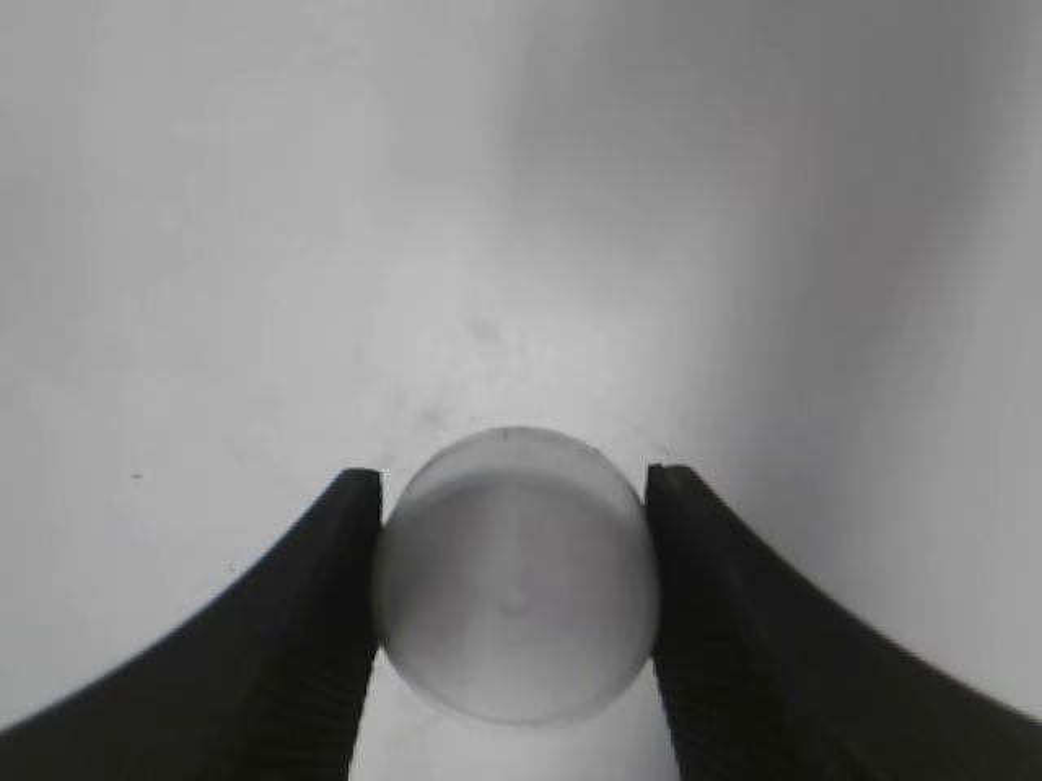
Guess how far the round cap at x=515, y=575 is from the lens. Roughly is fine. 11 centimeters
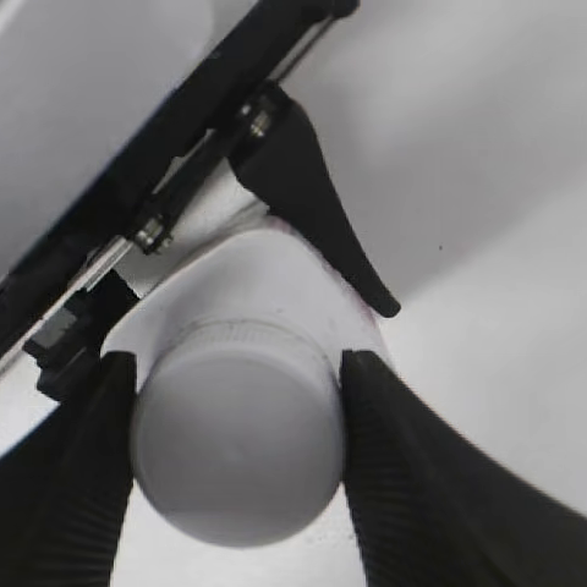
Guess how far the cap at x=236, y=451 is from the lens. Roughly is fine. 11 centimeters
